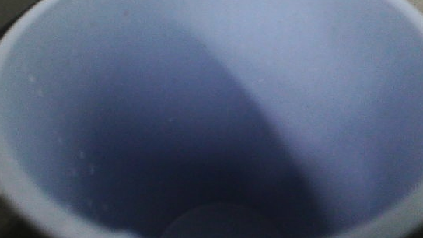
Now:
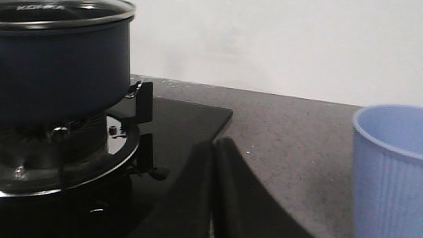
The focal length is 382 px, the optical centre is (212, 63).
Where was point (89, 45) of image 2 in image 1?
out of view
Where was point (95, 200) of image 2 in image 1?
out of view
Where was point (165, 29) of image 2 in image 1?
out of view
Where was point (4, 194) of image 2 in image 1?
out of view
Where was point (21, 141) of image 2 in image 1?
out of view
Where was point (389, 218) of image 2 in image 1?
out of view
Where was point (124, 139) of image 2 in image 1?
out of view
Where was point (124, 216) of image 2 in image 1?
out of view
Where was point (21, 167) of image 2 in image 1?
out of view
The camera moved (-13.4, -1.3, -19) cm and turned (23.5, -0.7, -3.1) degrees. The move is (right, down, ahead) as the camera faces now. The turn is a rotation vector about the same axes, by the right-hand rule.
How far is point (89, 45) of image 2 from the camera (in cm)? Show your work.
Match in image 1: out of view, so can't triangulate
Depth by eye ≈ 32.5 cm
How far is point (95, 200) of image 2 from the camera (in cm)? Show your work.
Match in image 1: out of view, so can't triangulate
Depth by eye ≈ 32.7 cm
